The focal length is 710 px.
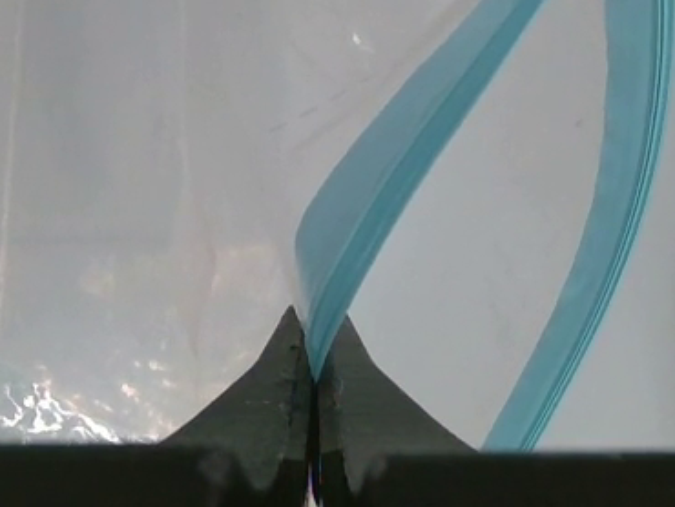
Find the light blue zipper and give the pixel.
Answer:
(464, 84)

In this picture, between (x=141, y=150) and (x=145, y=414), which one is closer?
(x=141, y=150)

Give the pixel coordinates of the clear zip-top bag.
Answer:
[135,121]

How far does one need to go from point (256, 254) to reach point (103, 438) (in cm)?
12.5

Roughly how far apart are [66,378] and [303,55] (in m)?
0.19

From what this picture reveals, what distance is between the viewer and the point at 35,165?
0.31 metres

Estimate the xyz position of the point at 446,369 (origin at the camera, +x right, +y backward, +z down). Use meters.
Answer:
(0.059, -0.394, 0.063)

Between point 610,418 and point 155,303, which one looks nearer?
point 155,303

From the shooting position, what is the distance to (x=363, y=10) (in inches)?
12.51

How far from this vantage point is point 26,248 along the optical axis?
0.32 metres

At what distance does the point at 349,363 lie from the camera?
110 mm

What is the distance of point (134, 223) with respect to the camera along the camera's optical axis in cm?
33.0

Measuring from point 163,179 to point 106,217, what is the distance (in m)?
0.03

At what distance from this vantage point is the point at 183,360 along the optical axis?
1.176 ft

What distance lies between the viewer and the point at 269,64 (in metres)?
0.32

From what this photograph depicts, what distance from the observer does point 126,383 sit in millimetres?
356

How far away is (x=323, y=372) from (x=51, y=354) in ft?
0.90

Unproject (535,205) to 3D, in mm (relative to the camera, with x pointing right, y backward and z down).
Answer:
(102, -370, -25)
